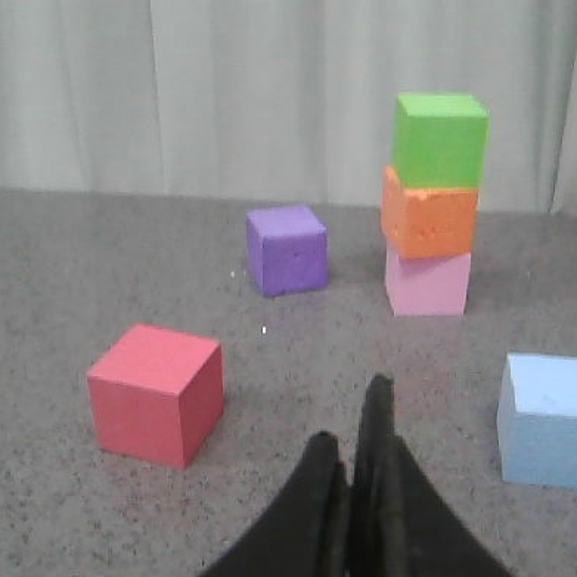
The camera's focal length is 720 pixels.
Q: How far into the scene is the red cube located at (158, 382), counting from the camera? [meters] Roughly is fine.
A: I'd say 0.43 meters.
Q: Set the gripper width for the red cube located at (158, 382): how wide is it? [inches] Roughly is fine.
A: About 4 inches, judging by the image.
